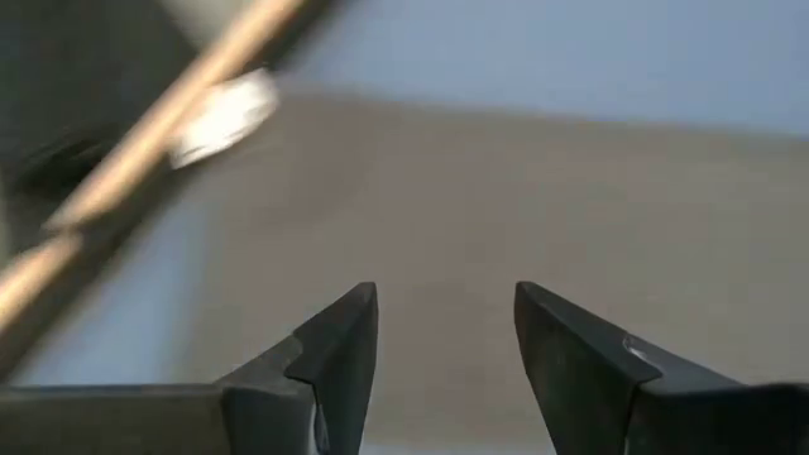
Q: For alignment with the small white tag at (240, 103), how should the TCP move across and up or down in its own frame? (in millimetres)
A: 123 mm to the left, then 44 mm up
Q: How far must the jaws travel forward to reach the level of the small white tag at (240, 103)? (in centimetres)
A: 18.8 cm
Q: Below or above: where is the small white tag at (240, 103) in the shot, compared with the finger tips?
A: above
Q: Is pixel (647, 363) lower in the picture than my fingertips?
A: yes
